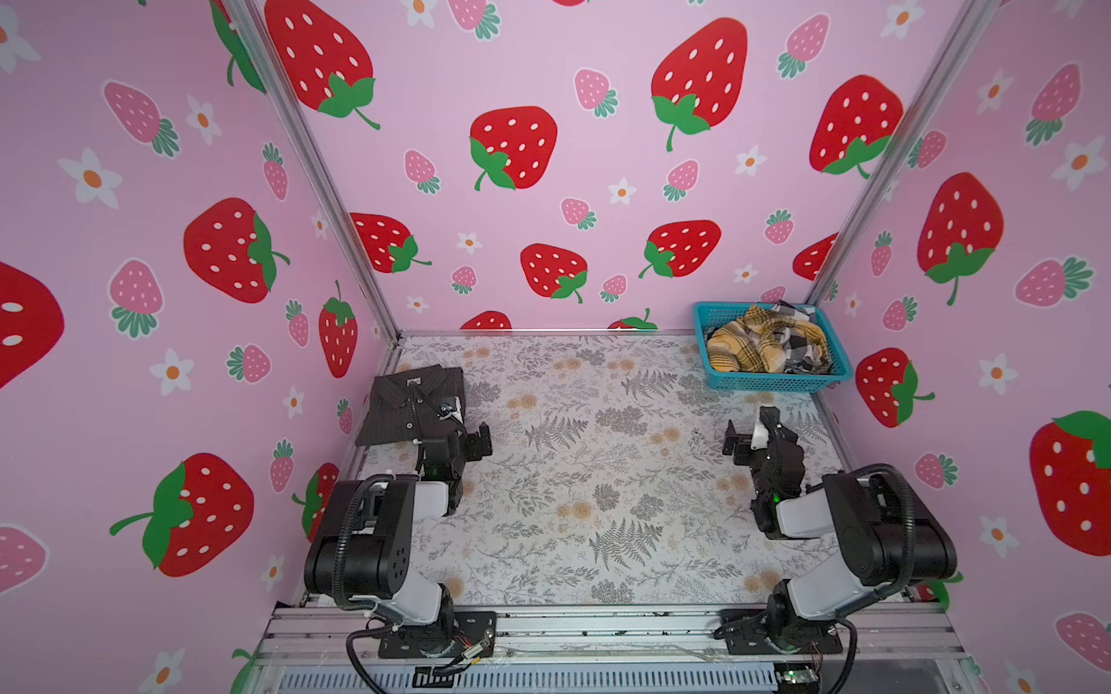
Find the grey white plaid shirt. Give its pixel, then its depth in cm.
(801, 355), 101.5 cm
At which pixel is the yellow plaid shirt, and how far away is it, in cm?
(748, 344), 105.6 cm
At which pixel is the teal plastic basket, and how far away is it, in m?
(723, 381), 1.055 m
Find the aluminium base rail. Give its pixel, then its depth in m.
(899, 648), 0.744 m
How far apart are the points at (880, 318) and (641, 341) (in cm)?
56.0
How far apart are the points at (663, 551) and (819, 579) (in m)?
0.31
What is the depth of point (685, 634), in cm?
76.6
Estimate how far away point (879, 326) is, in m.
0.92
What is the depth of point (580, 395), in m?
1.10
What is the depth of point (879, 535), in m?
0.47
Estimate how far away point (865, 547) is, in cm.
47.1
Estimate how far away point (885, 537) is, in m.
0.47
